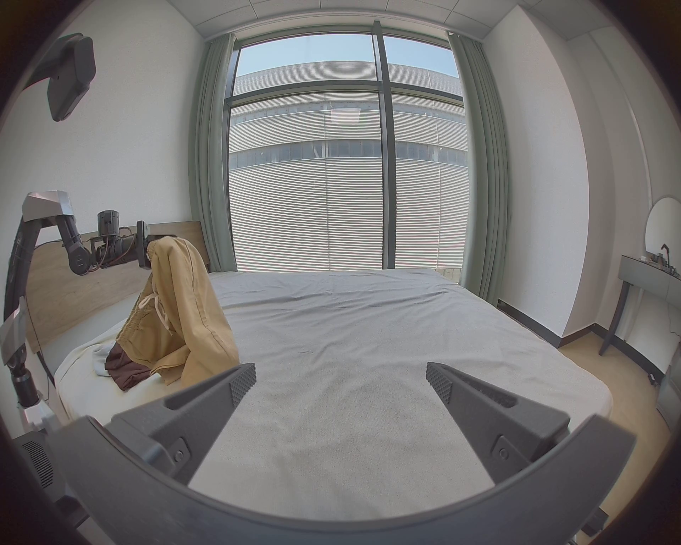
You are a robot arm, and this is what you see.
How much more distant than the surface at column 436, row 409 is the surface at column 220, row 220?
About 104 centimeters.
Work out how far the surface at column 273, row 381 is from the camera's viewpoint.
About 43 centimeters.
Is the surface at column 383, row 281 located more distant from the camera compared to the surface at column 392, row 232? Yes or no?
No.
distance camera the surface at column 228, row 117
About 125 centimeters.
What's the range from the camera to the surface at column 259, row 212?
About 150 centimeters.
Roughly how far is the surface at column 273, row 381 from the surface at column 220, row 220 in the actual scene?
About 144 centimeters.
